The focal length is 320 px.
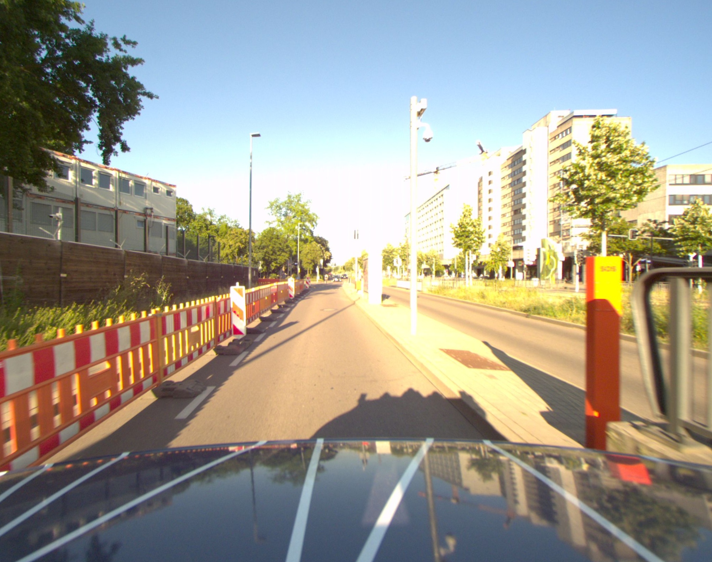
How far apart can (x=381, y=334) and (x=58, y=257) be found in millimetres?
8042

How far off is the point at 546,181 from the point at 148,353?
312 feet

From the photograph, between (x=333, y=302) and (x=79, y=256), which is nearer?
(x=79, y=256)

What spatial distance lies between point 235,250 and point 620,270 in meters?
70.8

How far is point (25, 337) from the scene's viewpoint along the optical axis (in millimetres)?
5022

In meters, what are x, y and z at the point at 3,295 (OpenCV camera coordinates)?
(-7.05, 0.29, 5.70)

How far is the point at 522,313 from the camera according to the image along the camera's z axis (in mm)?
12052

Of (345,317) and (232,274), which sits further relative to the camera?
(232,274)

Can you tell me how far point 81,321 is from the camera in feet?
21.1

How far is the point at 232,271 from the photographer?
2115 centimetres

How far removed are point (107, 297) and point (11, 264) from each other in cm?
254

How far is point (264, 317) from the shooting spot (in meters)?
11.9

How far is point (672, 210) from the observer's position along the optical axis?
64.1 metres

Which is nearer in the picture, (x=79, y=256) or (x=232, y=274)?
(x=79, y=256)

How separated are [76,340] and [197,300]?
23.4 ft

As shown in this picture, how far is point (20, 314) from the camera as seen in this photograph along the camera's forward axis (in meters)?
6.00

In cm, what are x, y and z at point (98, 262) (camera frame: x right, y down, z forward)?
(-726, -51, 830)

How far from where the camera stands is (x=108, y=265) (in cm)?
875

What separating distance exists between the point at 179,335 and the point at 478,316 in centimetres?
1046

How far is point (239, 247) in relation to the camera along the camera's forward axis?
42.6 metres

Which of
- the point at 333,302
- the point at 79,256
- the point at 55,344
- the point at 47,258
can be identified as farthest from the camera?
the point at 333,302

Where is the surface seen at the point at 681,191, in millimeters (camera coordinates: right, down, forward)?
(56819, -15892, 64233)

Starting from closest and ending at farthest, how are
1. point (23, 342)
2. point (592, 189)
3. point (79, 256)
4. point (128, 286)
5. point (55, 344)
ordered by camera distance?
point (23, 342) < point (55, 344) < point (79, 256) < point (128, 286) < point (592, 189)
